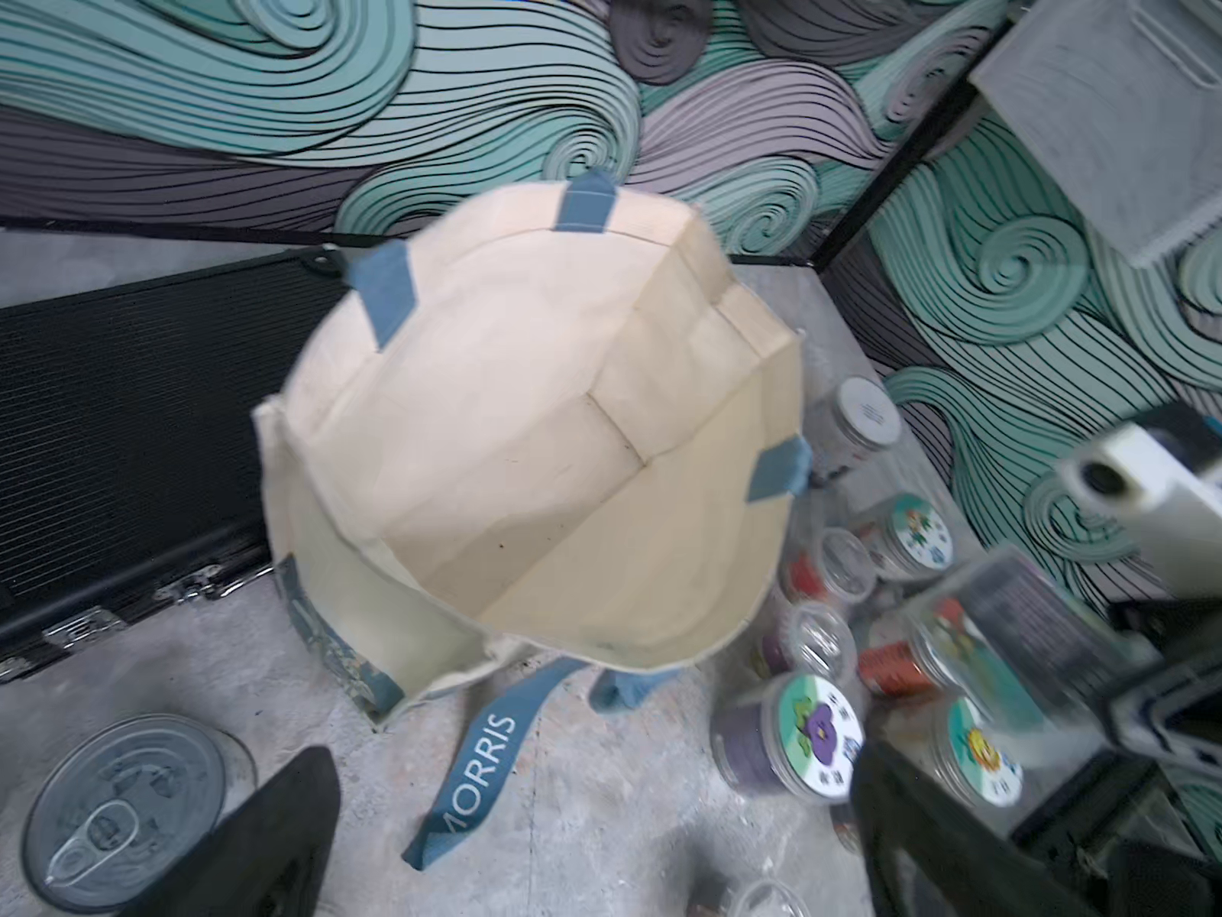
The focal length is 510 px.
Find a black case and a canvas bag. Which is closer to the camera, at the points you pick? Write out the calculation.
Black case: at (66, 469), depth ~ 30.0 cm
Canvas bag: at (535, 453), depth ~ 48.0 cm
Depths: 30.0 < 48.0
Closer: black case
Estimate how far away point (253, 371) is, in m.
0.368
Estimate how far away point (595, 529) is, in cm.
46.1
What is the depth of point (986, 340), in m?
0.711
